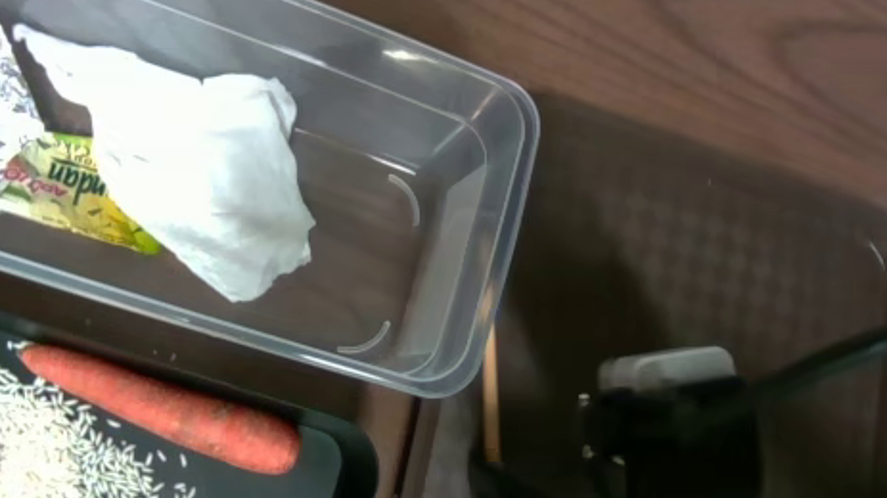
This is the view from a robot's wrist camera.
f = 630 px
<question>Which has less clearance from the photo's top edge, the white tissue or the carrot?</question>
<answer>the white tissue</answer>
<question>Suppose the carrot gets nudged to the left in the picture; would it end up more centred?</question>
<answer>no</answer>
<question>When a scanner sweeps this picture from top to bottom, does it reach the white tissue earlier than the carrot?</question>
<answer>yes</answer>
